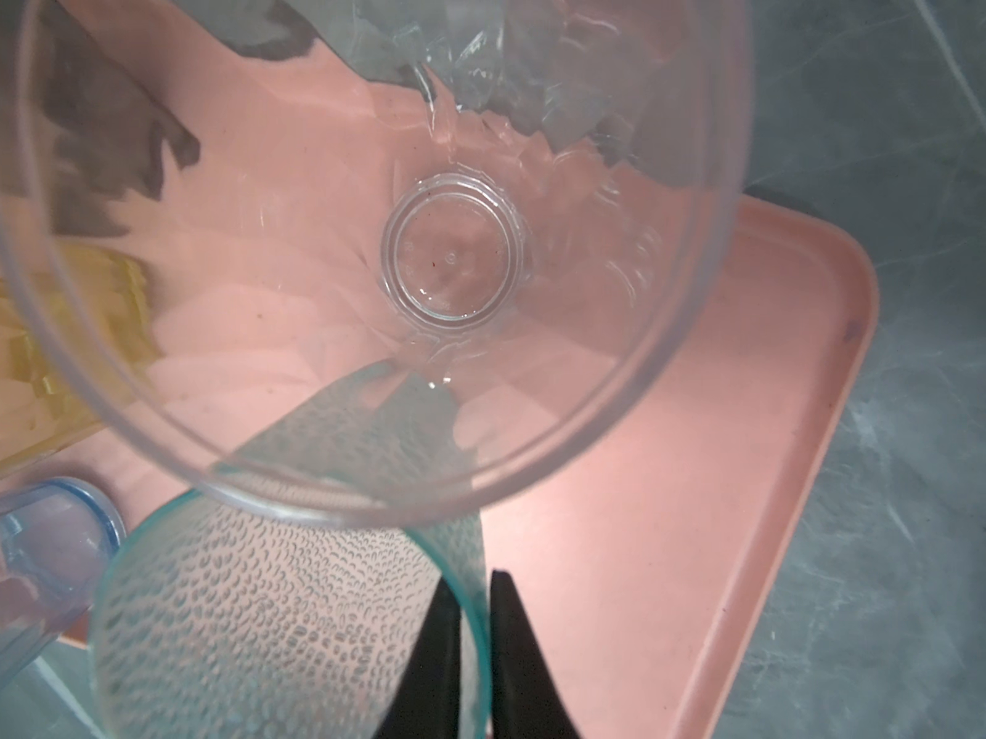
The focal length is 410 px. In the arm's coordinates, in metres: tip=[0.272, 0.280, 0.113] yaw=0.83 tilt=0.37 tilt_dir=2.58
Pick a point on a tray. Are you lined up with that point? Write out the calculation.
Tray: at (639, 547)
Spot straight below the gripper: (480, 449)
Gap right in the picture ≈ 0.074 m
Gap up in the picture ≈ -0.045 m
Picture right, in the arm's axes = (cos(yaw), sin(yaw)) = (cos(0.83), sin(0.83)) = (0.675, 0.738)
Picture up, in the arm's axes = (-sin(yaw), cos(yaw)) = (-0.738, 0.675)
Move = gap right * picture right + gap up * picture up = 0.074 * (0.675, 0.738) + (-0.045) * (-0.738, 0.675) = (0.083, 0.024) m
New position = tip + move = (0.272, 0.280) + (0.083, 0.024) = (0.355, 0.304) m
Length of the move = sqrt(0.083^2 + 0.024^2) = 0.086 m
Lined up (within 0.02 m)? 0.086 >= 0.02, so no
